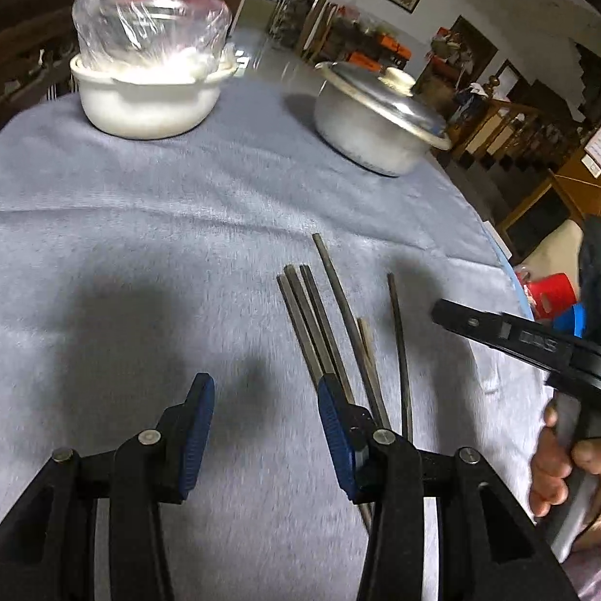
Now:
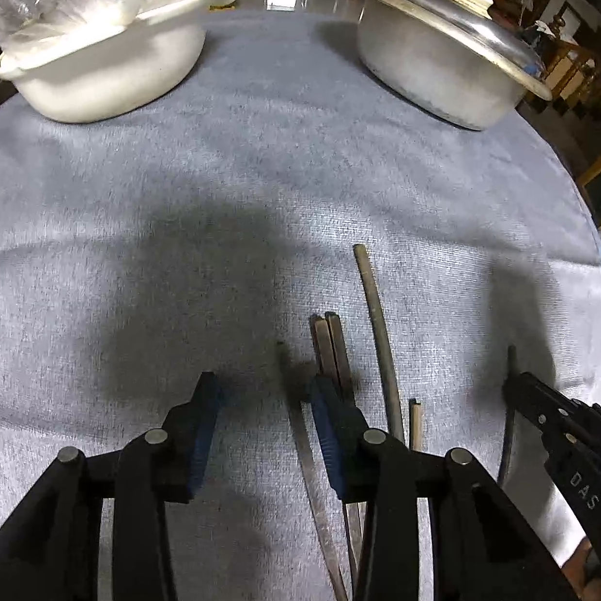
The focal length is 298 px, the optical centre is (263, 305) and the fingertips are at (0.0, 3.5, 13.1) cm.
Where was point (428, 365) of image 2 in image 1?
[365, 299]
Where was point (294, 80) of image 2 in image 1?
[269, 136]
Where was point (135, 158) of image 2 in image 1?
[173, 169]
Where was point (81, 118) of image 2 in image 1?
[126, 134]
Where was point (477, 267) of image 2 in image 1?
[389, 251]
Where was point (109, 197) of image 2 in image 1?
[159, 189]
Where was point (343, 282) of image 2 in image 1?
[308, 251]
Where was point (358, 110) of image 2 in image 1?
[311, 160]
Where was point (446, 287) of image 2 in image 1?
[370, 259]
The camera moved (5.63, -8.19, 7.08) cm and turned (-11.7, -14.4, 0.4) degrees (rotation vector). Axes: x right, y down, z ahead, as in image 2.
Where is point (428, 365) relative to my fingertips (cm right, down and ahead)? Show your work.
In image 1: (365, 299)
Lens distortion: significant, but it mostly cancels in the depth
With the camera's turn undone = (365, 299) rotated by (11.7, 14.4, -0.4) degrees = (463, 230)
Shift in y = 230 - 365 = -135 px
Pixels from centre = 230 - 305 = -75 px
Depth = (focal length × move down - pixels from centre × move ahead) / shift = (298 × (-8.19) - (-75) × 7.08) / (-135) = (-2440.62 - (-531)) / (-135) = -1909.62 / (-135) = 14.1 cm
Right of the camera ≈ 8.9 cm
Down from the camera ≈ 3.3 cm
Offset = (right, down, depth) - fingertips = (8.9, 3.3, 14.1) - (0.0, 3.5, 13.1) = (8.9, -0.2, 1.0) cm
Would the fingertips close on that exact spot? no
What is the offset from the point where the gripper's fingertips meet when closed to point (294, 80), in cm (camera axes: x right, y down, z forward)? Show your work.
In image 1: (269, 136)
Lens distortion: too large to triangulate
Estimated depth ≈ 19.3 cm
Right of the camera ≈ 2.6 cm
Down from the camera ≈ -18.5 cm
Offset = (right, down, depth) - fingertips = (2.6, -18.5, 19.3) - (0.0, 3.5, 13.1) = (2.6, -22.0, 6.2) cm
Would the fingertips close on that exact spot? no
